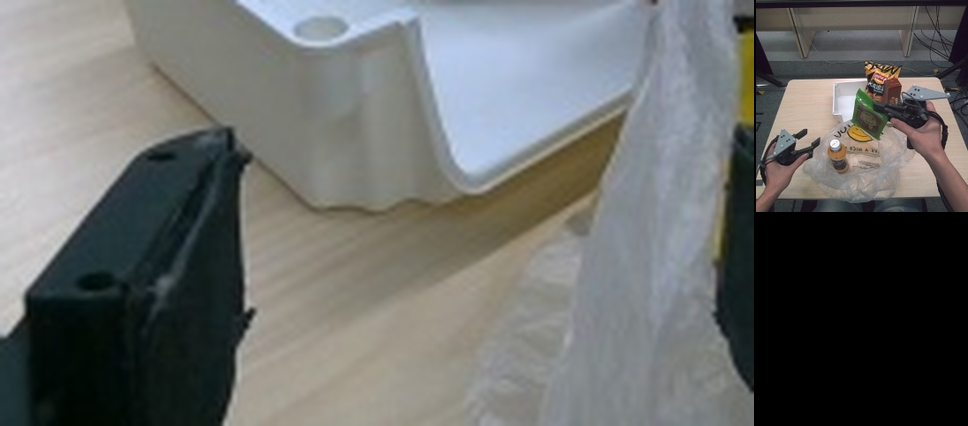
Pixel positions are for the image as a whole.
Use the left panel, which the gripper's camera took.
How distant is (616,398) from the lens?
13.5 centimetres

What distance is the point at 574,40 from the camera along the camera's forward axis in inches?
15.39

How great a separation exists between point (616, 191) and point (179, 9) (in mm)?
221

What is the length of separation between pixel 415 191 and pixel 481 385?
0.076 metres

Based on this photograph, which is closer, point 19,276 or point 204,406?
point 204,406

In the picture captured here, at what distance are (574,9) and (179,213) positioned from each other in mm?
356

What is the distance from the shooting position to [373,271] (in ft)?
0.968

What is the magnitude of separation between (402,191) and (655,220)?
0.622 feet

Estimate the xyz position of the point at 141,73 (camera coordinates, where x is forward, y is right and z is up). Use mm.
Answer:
(392, -100, 60)

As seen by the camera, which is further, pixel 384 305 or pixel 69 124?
pixel 69 124

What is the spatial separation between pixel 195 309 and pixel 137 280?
0.012m

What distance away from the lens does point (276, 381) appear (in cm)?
26.4

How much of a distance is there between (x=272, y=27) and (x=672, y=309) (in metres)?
0.171

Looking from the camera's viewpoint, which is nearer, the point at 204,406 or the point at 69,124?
the point at 204,406

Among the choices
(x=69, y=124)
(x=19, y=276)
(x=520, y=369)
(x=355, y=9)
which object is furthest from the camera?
(x=355, y=9)

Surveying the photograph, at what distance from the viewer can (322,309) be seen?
284 mm

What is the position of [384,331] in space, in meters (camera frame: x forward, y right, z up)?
(0.275, 0.003, -0.034)

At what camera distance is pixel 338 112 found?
27.5 centimetres

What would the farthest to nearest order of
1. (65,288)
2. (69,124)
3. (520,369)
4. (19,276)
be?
(69,124) → (19,276) → (520,369) → (65,288)

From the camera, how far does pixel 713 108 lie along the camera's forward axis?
0.126 metres

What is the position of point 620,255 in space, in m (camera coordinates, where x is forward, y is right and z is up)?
(0.129, 0.035, -0.006)

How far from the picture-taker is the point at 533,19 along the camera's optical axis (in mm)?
405

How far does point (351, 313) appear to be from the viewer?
0.922ft
